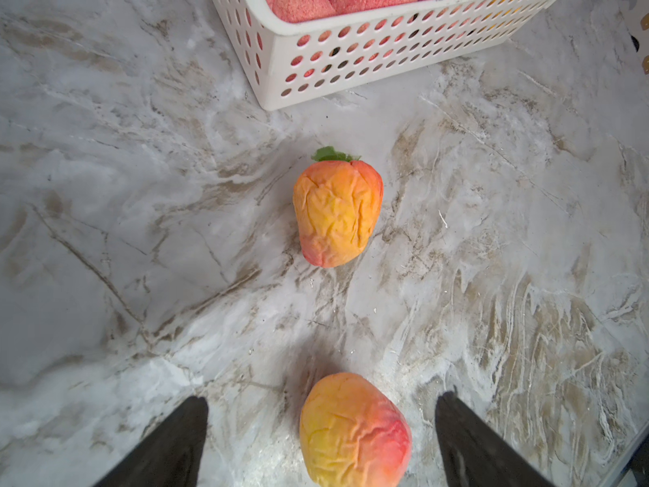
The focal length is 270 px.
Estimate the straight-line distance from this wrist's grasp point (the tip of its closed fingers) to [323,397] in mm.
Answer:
80

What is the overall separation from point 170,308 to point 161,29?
189 millimetres

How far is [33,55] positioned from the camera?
17.4 cm

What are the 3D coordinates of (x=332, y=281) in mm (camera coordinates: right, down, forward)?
(6, 29, 218)

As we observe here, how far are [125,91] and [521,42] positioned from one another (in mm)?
433

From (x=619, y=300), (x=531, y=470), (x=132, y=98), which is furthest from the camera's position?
(x=619, y=300)

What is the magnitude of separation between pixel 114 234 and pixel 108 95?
3.50 inches

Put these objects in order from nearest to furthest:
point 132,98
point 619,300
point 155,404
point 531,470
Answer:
point 531,470 < point 155,404 < point 132,98 < point 619,300

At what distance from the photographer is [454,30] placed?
0.787ft

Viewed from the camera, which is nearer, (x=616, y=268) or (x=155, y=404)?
(x=155, y=404)

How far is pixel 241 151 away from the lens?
0.209 meters

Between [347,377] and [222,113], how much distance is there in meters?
0.199

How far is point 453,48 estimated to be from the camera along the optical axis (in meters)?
0.273

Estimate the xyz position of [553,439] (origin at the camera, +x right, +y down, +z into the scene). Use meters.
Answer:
(0.232, 0.185, 0.272)

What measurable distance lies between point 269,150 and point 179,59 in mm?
87

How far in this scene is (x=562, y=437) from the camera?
277 millimetres

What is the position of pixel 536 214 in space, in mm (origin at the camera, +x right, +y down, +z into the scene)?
(239, -30, 313)

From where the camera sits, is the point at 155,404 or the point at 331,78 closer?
the point at 155,404

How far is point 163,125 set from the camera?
19.4cm

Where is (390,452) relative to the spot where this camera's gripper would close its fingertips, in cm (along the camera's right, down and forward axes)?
(3.6, 5.0, 4.9)

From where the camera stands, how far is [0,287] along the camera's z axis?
0.151 metres

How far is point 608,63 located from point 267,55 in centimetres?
53.0

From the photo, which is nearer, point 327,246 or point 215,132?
point 327,246

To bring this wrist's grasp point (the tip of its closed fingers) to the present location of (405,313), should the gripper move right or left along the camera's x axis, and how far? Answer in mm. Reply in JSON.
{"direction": "right", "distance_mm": 70}

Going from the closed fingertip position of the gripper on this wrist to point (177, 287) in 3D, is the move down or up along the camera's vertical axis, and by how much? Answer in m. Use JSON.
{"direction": "up", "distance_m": 0.026}

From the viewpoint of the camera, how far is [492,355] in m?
0.261

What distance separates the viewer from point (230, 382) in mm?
182
